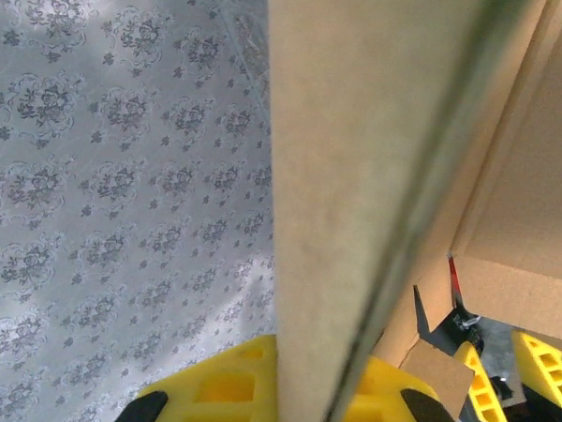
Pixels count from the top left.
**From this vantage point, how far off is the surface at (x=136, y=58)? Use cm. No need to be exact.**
~41 cm

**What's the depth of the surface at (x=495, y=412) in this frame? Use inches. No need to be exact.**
~11 in

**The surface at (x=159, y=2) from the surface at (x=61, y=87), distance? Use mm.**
~149 mm

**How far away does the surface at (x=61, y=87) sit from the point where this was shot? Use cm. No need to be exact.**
~37 cm

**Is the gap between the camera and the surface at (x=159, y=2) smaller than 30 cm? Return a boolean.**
false

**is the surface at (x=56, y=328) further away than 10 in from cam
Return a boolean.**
true

